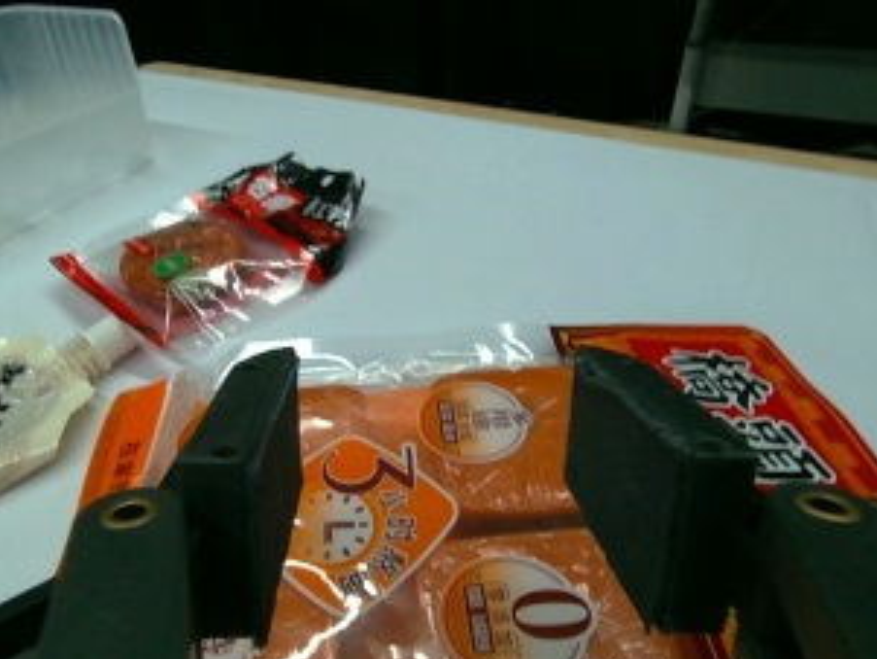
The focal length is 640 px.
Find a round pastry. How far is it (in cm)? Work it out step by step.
Pixel: (190, 246)
Endpoints: (127, 283), (228, 224)
Size in the image = √((228 − 127)² + (283 − 224)²) = 117 px
Real size ≈ 5.8 cm
Distance from the camera = focal length × real size ÷ size in the image = 640 × 5.8 ÷ 117 = 31.7 cm
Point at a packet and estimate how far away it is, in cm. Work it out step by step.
Pixel: (246, 240)
Endpoints: (109, 310), (360, 194)
Size in the image = √((360 − 109)² + (310 − 194)²) = 277 px
Real size ≈ 13.9 cm
Distance from the camera = focal length × real size ÷ size in the image = 640 × 13.9 ÷ 277 = 32.1 cm
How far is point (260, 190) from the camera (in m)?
0.36
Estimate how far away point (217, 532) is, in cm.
7.0
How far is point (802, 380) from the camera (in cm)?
23.1
